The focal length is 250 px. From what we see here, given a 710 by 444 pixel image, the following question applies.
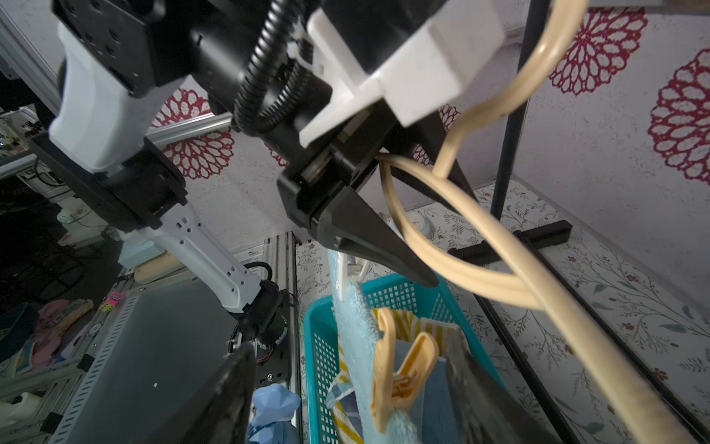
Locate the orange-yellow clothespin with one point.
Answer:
(382, 369)

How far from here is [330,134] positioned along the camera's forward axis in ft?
0.430

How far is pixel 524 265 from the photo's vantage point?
0.280 feet

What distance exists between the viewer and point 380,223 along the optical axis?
0.129 metres

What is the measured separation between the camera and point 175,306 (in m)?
0.676

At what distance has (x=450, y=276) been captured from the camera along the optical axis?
4.39 inches

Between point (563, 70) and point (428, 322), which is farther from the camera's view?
point (563, 70)

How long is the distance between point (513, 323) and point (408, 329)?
0.688 ft

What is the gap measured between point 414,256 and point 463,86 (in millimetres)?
89

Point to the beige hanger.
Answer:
(499, 269)

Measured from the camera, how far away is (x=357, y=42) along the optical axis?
0.248 feet

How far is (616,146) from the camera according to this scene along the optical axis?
51.4 cm

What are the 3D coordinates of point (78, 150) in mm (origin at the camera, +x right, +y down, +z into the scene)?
(-249, -56, 225)

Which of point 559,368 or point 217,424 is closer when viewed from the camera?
point 217,424

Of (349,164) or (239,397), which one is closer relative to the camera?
(239,397)

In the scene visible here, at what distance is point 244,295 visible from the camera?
0.426 meters

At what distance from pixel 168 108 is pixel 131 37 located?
20.64 inches

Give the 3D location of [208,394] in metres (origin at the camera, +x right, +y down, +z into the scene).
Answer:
(-0.040, 0.045, 0.068)

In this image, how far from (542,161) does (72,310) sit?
1.894m
